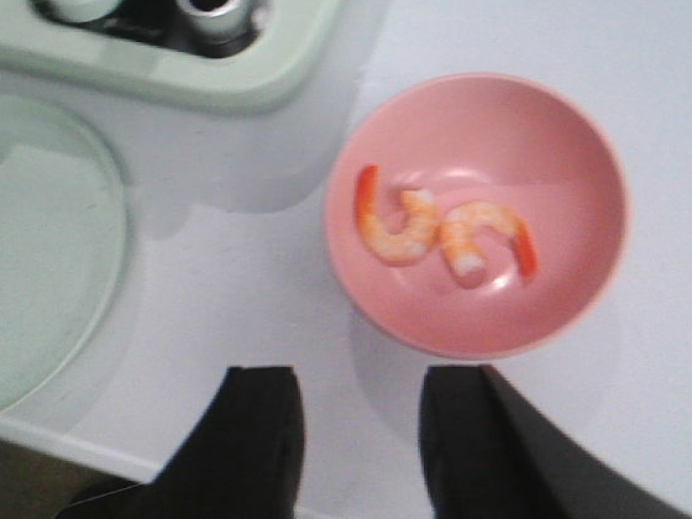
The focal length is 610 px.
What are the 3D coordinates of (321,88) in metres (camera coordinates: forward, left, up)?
(0.365, 0.015, 0.103)

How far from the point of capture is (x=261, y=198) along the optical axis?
1.147 ft

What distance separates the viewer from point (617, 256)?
26.1 cm

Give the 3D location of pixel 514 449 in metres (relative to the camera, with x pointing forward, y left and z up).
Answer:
(0.087, -0.024, -0.027)

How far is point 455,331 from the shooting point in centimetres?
29.6

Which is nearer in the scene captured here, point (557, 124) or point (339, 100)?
point (557, 124)

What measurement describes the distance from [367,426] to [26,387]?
7.10 inches

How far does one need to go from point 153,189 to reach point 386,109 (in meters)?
0.150

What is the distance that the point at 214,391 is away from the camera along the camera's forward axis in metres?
0.323

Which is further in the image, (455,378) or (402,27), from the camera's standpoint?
(402,27)

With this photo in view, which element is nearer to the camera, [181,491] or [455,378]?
[181,491]

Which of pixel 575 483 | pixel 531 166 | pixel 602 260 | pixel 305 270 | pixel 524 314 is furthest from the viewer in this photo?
pixel 305 270

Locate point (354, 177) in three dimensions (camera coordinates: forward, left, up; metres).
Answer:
(0.301, -0.004, 0.041)

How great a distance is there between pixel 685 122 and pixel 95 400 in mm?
355

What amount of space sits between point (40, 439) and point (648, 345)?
31.7 cm

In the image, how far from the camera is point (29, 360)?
13.00 inches

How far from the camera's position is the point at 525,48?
1.182ft

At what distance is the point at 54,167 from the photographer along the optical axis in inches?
14.18

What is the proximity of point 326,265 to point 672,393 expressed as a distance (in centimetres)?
18.5

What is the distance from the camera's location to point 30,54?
0.322 metres

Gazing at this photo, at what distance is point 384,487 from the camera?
0.304m

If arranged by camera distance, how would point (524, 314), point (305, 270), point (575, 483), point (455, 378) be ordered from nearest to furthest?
point (575, 483) → point (455, 378) → point (524, 314) → point (305, 270)

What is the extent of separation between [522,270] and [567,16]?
0.164 metres
